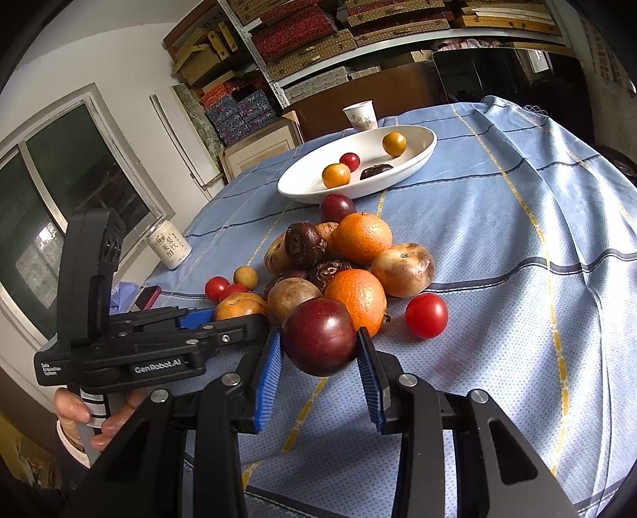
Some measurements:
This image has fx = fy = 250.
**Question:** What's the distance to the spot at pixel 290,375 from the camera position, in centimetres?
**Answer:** 16

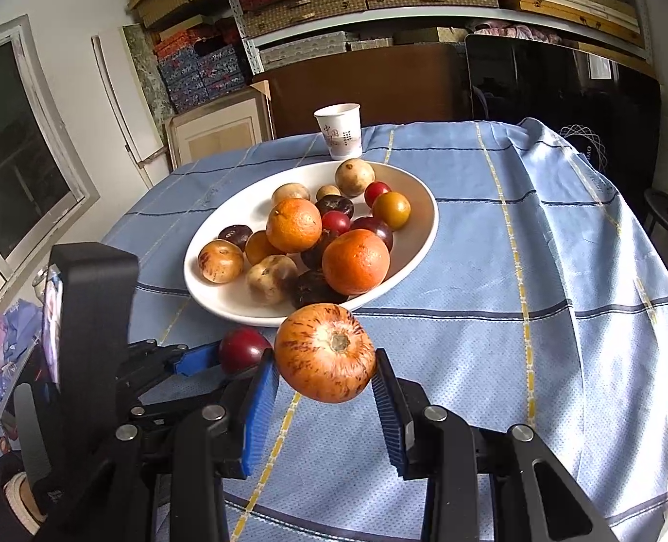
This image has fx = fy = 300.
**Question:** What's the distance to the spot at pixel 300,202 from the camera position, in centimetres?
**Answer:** 24

